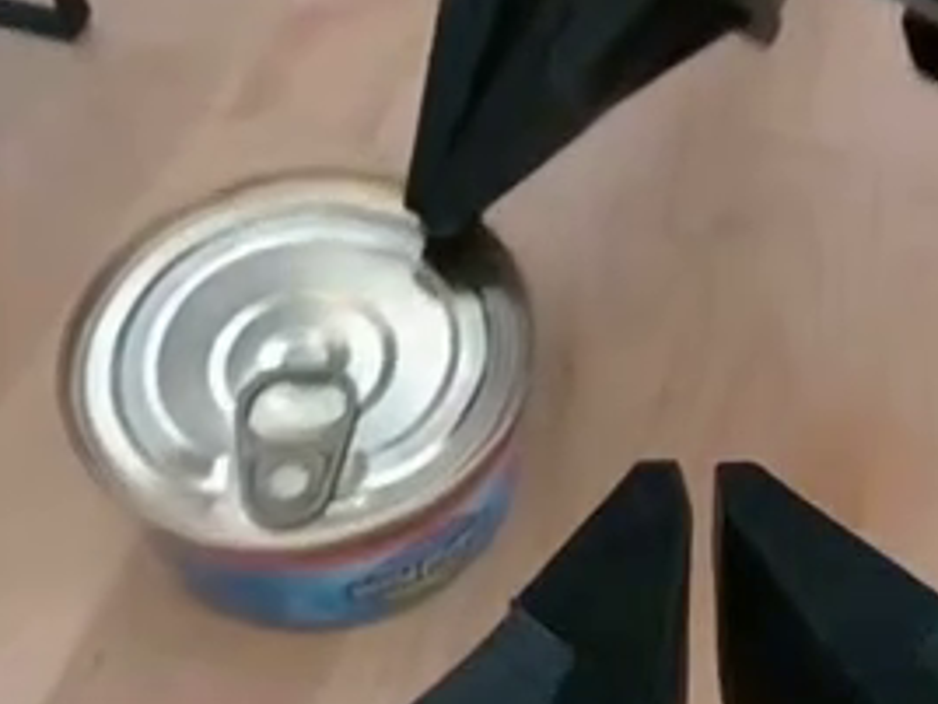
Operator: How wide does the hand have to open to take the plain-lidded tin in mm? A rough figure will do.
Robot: 82 millimetres
